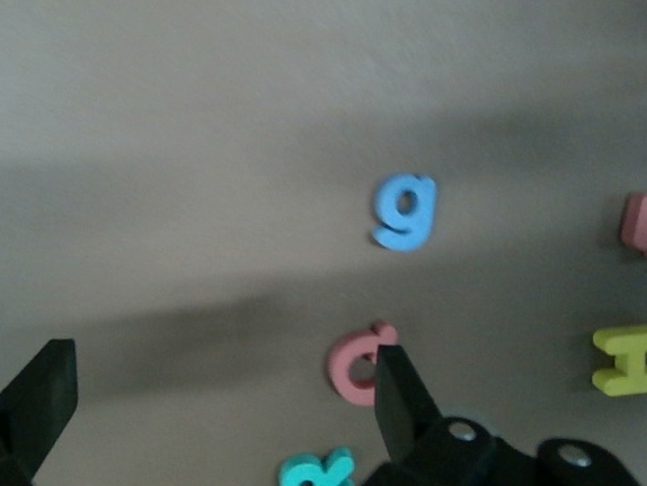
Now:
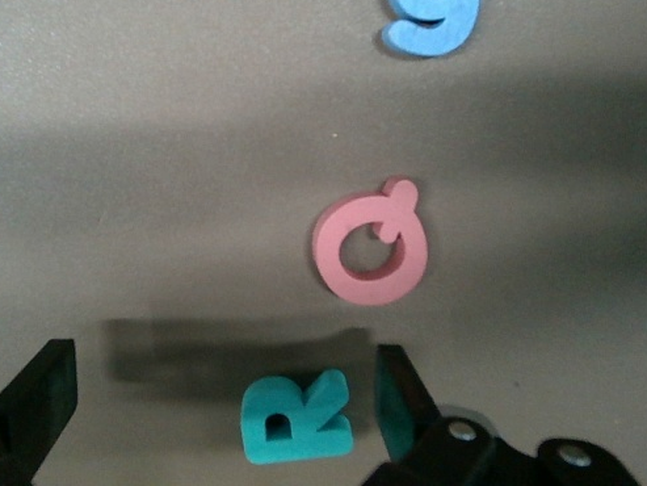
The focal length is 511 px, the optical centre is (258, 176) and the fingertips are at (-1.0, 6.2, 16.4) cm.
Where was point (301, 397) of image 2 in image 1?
[321, 467]
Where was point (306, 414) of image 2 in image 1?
[325, 479]
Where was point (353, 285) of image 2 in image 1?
[358, 393]
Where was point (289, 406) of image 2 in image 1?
[314, 475]
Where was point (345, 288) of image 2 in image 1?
[352, 395]
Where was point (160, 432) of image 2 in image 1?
out of view
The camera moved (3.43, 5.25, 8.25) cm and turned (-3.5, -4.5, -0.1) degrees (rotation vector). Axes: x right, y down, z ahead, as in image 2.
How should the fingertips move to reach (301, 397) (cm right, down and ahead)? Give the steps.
Match in image 1: (321, 467)
Lens distortion: small
Without the rotation = (321, 467) rotated by (3.5, 4.5, 0.1) degrees = (359, 430)
Parallax in x = 359 - 301 = 58 px
Pixels from centre = 359 - 258 = 101 px
Depth = (focal length · move right - pixels from centre · move ahead) / parallax = (511 · 3.43 - 101 · 8.25) / 58 = (1752.73 - 833.25) / 58 = 919.48 / 58 = 15.9 cm
Right of the camera = (x - centre x) · depth / focal length = (301 - 258) · 15.9 / 511 = 1.3 cm
Down from the camera = (y - centre y) · depth / focal length = (397 - 176) · 15.9 / 511 = 6.9 cm
Offset = (right, down, depth) - fingertips = (1.3, 6.9, 15.9) - (-1.0, 6.2, 16.4) = (2.3, 0.7, -0.5) cm
Between the fingers? maybe
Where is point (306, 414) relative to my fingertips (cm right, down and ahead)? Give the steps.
Match in image 1: (325, 479)
Lens distortion: small
Without the rotation = (325, 479) rotated by (3.5, 4.5, 0.1) degrees = (363, 442)
Parallax in x = 363 - 306 = 57 px
Pixels from centre = 363 - 258 = 105 px
Depth = (focal length · move right - pixels from centre · move ahead) / parallax = (511 · 3.43 - 105 · 8.25) / 57 = (1752.73 - 866.25) / 57 = 886.48 / 57 = 15.6 cm
Right of the camera = (x - centre x) · depth / focal length = (306 - 258) · 15.6 / 511 = 1.5 cm
Down from the camera = (y - centre y) · depth / focal length = (414 - 176) · 15.6 / 511 = 7.3 cm
Offset = (right, down, depth) - fingertips = (1.5, 7.3, 15.6) - (-1.0, 6.2, 16.4) = (2.5, 1.1, -0.8) cm
Between the fingers? maybe
